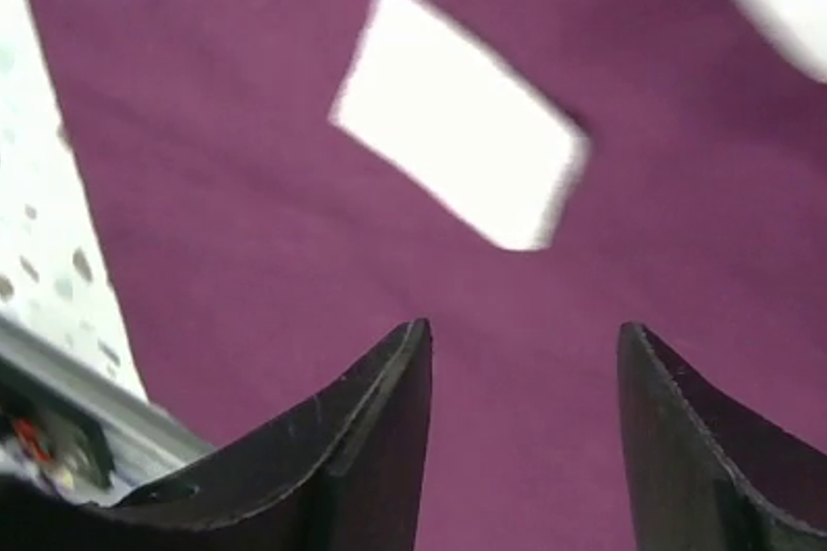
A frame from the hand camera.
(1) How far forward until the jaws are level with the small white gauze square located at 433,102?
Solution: About 83 mm.
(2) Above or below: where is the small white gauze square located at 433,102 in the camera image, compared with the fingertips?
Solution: Above.
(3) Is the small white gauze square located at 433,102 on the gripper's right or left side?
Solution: Left.
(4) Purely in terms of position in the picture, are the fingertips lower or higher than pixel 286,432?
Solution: Higher.
